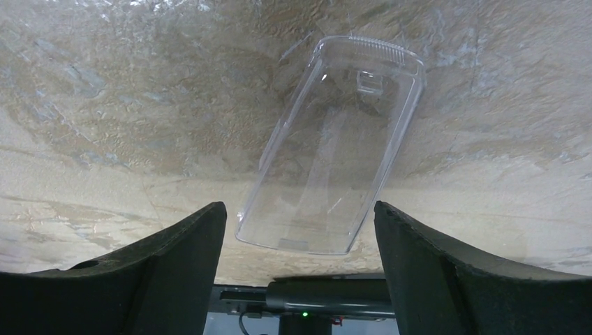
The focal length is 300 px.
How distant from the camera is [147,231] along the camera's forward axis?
0.23 meters

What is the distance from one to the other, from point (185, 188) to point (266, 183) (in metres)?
0.05

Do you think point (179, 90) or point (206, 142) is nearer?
point (179, 90)

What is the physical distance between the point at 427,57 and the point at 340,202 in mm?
99

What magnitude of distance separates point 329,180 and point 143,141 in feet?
0.31

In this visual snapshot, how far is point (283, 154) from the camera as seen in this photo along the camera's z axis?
145mm

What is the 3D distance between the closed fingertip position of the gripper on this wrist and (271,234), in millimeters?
77

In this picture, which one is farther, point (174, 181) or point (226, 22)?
point (174, 181)

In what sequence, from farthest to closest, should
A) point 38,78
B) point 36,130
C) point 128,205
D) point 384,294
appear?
point 384,294 > point 128,205 > point 36,130 > point 38,78

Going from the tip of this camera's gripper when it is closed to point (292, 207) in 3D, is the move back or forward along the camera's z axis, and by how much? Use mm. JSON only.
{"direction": "forward", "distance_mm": 38}

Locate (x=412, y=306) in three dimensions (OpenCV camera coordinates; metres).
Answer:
(0.037, 0.045, 0.100)

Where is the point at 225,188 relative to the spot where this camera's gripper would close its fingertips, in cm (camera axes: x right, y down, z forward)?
(-4.1, -1.7, 2.5)

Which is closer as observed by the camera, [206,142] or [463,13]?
[463,13]

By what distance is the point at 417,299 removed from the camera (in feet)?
0.31

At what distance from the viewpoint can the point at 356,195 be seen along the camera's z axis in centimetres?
17.2

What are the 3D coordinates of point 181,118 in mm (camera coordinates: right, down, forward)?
(-51, -23, 129)

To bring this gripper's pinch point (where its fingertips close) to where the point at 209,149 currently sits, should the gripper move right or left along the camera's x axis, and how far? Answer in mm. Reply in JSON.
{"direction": "left", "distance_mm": 42}

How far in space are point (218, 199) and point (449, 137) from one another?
130mm

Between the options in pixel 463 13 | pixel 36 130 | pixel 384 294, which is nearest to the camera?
pixel 463 13

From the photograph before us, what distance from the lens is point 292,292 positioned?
289 mm

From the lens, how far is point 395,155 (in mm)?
142

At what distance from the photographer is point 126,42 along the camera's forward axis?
0.10 meters

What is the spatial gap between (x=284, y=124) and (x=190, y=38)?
0.157 ft

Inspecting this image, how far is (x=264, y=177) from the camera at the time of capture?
162 millimetres

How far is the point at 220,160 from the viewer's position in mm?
153

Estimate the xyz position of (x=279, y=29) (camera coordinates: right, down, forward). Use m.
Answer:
(-0.007, -0.045, 0.095)

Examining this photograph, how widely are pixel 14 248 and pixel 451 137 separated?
37.1 cm
